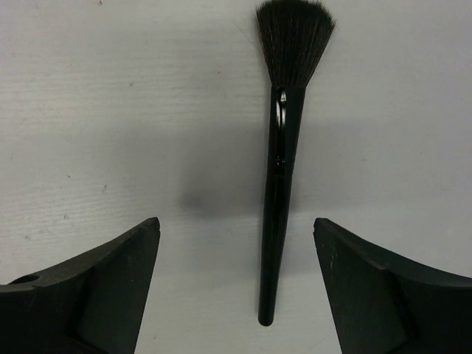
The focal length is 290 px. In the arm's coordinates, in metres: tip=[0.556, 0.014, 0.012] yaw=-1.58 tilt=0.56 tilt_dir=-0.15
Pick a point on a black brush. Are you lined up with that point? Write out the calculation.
Black brush: pixel (296, 27)
Going straight down, the gripper lands at: (232, 206)
Gap right in the image: about 0.030 m
Gap up in the image: about 0.094 m
Image right, in the arm's axes = (cos(yaw), sin(yaw)) = (cos(-1.58), sin(-1.58)) = (-0.009, -1.000)
Image up, in the arm's axes = (-sin(yaw), cos(yaw)) = (1.000, -0.009)
Move = gap right * image right + gap up * image up = 0.030 * (-0.009, -1.000) + 0.094 * (1.000, -0.009) = (0.094, -0.031) m
New position = tip + move = (0.556, 0.014) + (0.094, -0.031) = (0.650, -0.017) m
Distance to move = sqrt(0.094^2 + (-0.031)^2) = 0.099 m
Lined up (within 0.02 m)? 0.099 >= 0.02, so no
